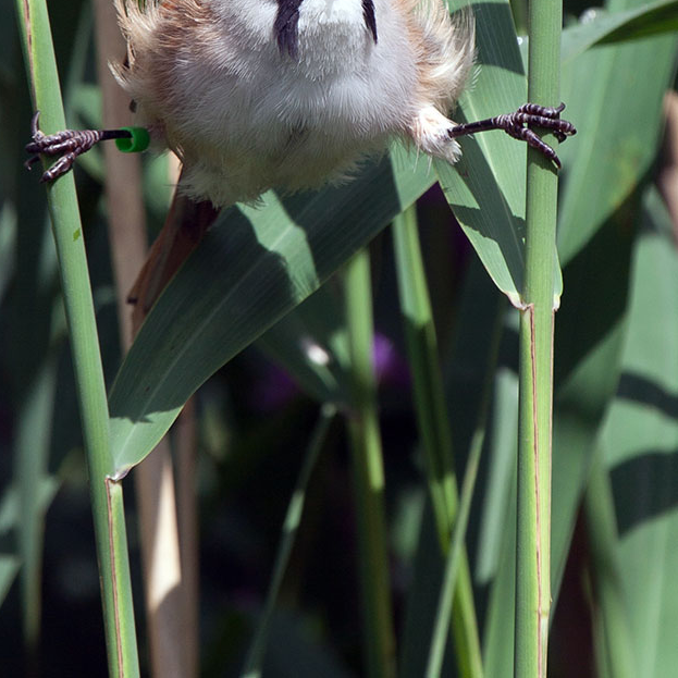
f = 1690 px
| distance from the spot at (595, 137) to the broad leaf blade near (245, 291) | 3 in |
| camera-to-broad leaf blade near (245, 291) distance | 11 in |
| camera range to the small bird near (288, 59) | 11 in |
